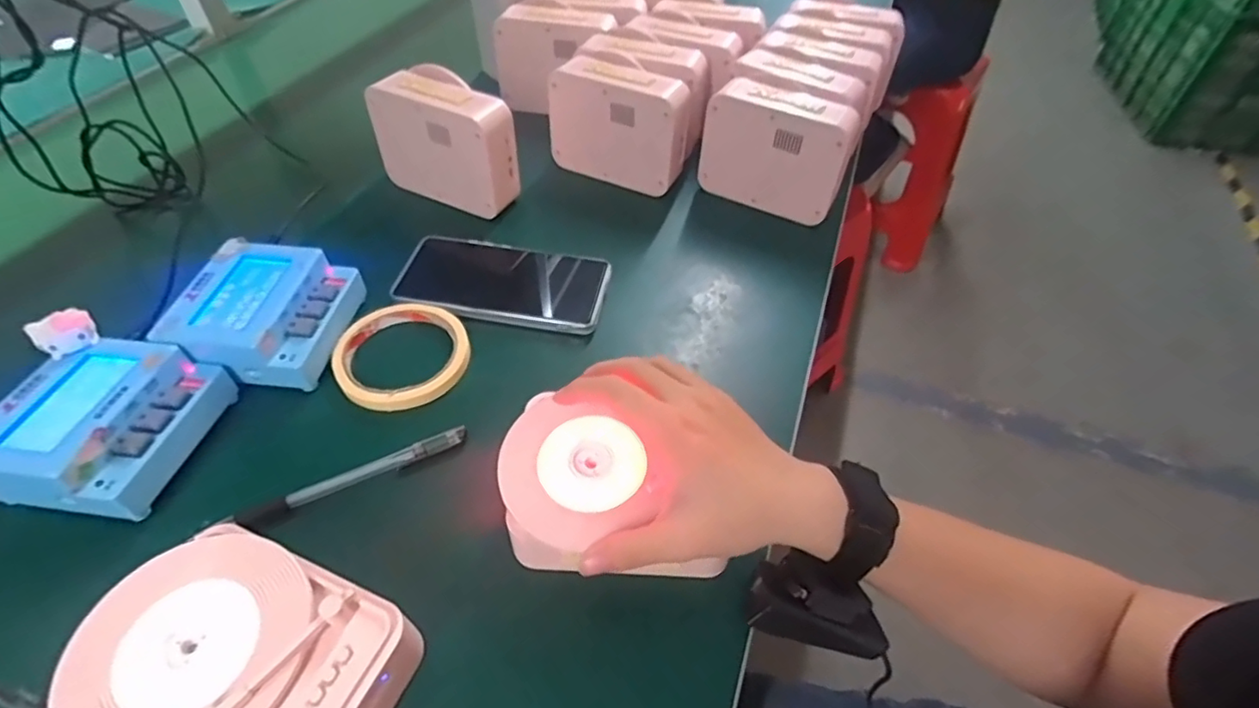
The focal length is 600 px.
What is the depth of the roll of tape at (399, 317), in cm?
43.8
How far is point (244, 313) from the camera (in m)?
0.41
